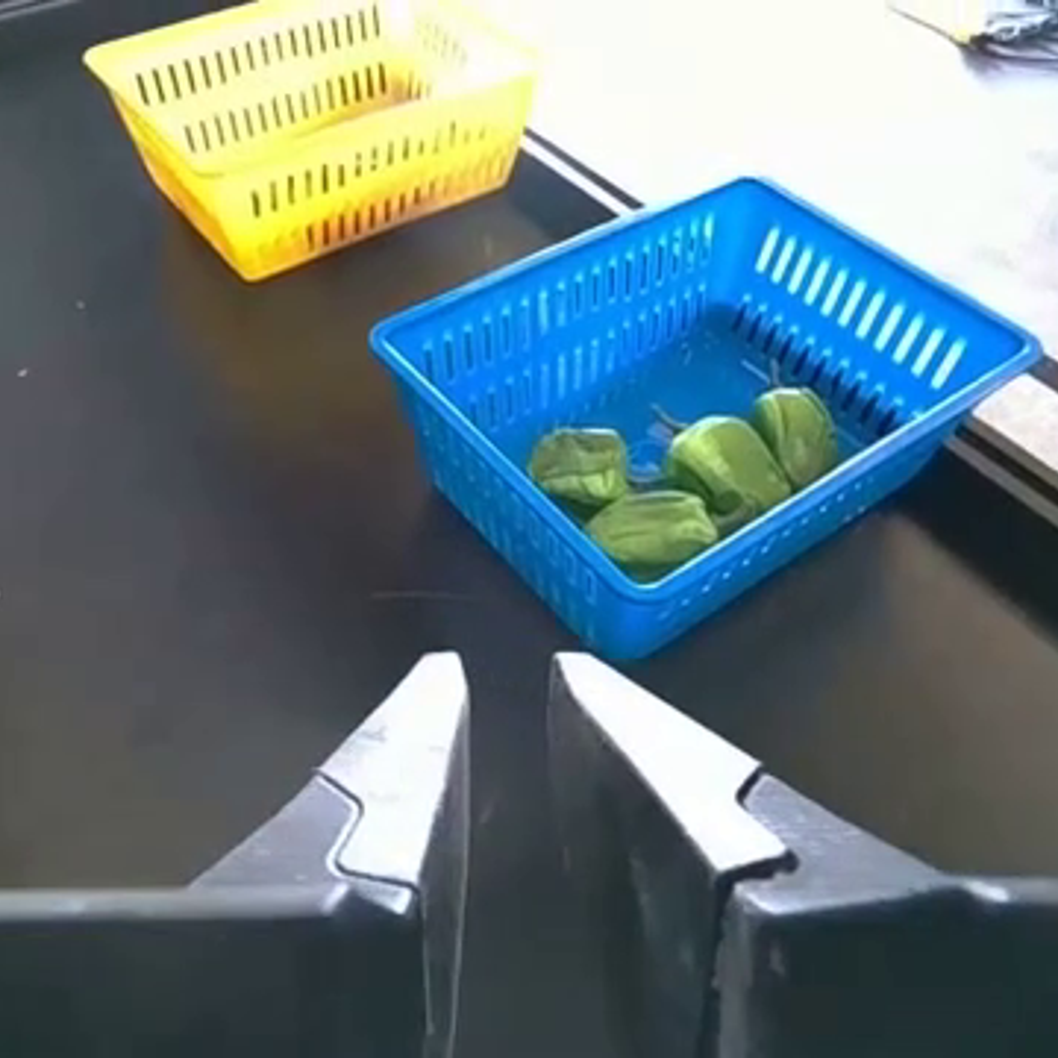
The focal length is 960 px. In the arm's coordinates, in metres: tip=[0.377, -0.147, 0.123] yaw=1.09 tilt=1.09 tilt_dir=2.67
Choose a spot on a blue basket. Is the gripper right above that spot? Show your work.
Blue basket: at (724, 289)
Where the gripper would land: (486, 1018)
Error right in the picture ≈ 0.087 m
Error up in the picture ≈ 0.224 m
Picture right, in the arm's axes = (cos(yaw), sin(yaw)) = (cos(1.09), sin(1.09)) = (0.462, 0.887)
Picture up, in the arm's axes = (-sin(yaw), cos(yaw)) = (-0.887, 0.462)
Move = error right × picture right + error up × picture up = 0.087 × (0.462, 0.887) + 0.224 × (-0.887, 0.462) = (-0.158, 0.181) m
Target = tip + move = (0.377, -0.147) + (-0.158, 0.181) = (0.219, 0.034) m
Length of the move = √((-0.158)² + 0.181²) = 0.240 m
Lined up (within 0.02 m)? 0.240 ≥ 0.02, so no
